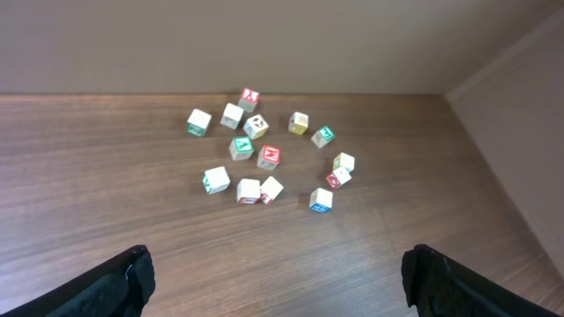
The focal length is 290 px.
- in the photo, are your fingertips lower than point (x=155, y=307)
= no
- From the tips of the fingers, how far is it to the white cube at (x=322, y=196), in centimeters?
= 41.0
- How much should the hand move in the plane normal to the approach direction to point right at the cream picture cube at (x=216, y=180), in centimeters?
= left: 10.2; down: 15.0
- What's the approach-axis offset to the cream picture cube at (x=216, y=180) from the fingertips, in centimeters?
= 30.7
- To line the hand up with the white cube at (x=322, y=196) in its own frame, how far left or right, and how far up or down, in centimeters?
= right: 6.8; down: 20.6
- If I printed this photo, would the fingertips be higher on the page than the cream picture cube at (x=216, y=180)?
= no
